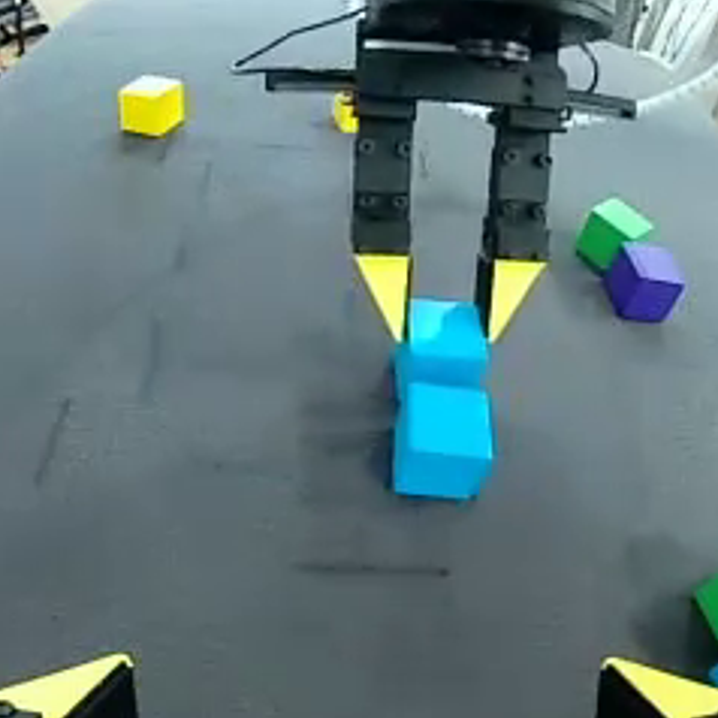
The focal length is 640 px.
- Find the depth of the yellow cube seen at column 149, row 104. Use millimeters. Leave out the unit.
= 343
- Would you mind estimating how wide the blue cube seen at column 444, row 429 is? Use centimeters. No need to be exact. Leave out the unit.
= 3
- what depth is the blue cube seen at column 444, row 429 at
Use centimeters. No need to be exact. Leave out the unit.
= 22
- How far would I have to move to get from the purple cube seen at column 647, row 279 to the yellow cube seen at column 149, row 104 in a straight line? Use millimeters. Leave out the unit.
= 310
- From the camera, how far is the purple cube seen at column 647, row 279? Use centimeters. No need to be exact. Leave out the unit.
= 29
